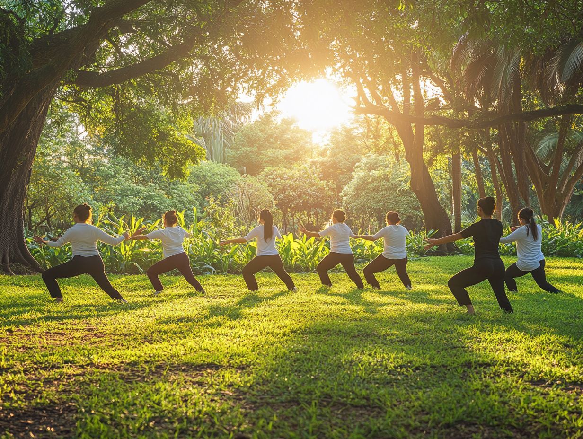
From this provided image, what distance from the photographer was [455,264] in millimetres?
15820

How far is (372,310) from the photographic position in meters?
7.23

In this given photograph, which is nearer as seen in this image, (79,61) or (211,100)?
(79,61)

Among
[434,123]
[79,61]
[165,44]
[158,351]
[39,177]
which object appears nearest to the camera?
[158,351]

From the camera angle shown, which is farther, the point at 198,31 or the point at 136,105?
the point at 136,105

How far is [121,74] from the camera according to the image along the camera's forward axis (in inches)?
472

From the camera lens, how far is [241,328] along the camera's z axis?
5.89 metres

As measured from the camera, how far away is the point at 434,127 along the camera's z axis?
23.9 meters

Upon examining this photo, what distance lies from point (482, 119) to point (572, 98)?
507 cm

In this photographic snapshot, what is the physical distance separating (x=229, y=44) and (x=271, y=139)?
139ft

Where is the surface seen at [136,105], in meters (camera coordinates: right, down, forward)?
(-5.11, -3.74, 15.92)

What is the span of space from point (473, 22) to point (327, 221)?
32716mm

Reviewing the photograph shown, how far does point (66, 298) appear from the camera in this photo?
8297 millimetres

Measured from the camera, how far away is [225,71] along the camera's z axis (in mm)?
13773

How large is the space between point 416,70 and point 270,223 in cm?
1377

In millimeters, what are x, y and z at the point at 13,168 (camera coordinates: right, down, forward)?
(-6360, -1177, 11094)

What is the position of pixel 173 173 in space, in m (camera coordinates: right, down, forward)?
(-4.22, -1.66, 17.38)

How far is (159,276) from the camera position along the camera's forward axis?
457 inches

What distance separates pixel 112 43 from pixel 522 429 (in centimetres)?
1419

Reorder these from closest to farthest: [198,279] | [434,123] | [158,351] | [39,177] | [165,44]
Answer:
1. [158,351]
2. [198,279]
3. [165,44]
4. [434,123]
5. [39,177]

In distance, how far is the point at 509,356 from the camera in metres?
4.59

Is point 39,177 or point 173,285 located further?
point 39,177

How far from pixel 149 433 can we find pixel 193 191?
32345mm
